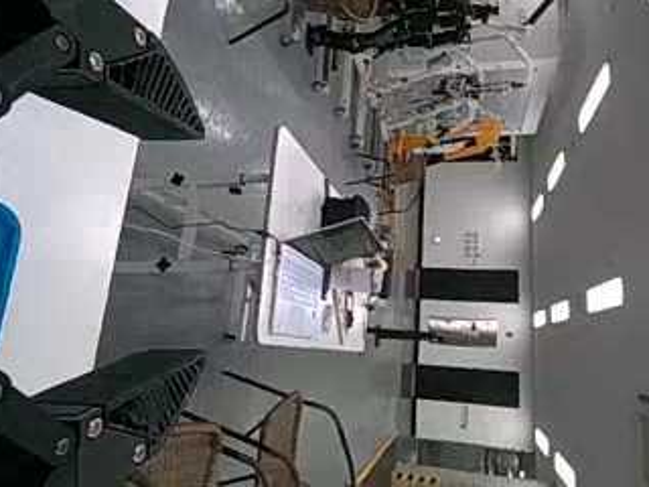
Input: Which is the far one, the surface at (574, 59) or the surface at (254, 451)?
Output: The surface at (574, 59)
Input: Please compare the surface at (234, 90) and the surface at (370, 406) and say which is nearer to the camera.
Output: The surface at (234, 90)
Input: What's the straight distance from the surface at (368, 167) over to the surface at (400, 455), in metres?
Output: ~5.92 m
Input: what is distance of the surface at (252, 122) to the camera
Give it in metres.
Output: ~2.58 m
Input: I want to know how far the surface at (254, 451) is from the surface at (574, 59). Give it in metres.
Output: ~6.43 m
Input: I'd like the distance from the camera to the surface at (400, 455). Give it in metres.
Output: ~8.31 m
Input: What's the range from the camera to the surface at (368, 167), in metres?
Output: ~5.22 m
